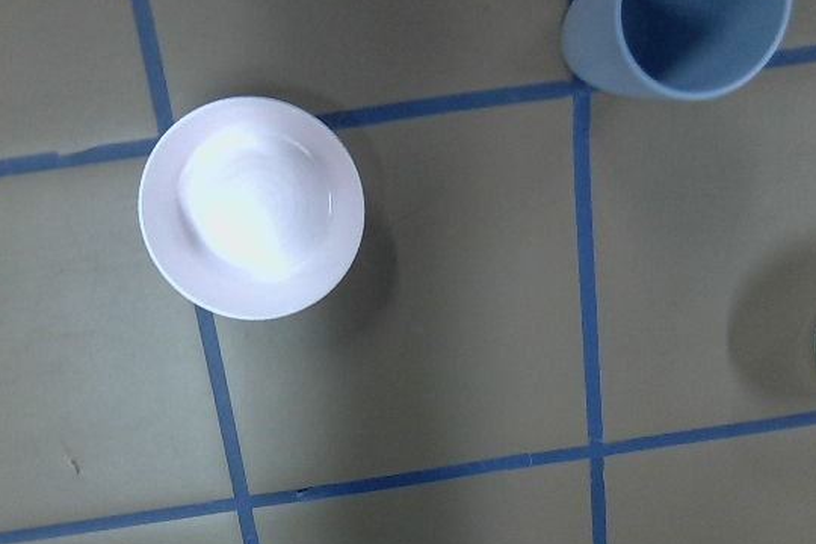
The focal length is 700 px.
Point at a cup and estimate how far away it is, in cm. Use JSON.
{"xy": [658, 27], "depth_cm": 39.1}
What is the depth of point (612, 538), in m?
0.494
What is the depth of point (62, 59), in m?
0.391
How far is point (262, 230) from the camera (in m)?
0.421
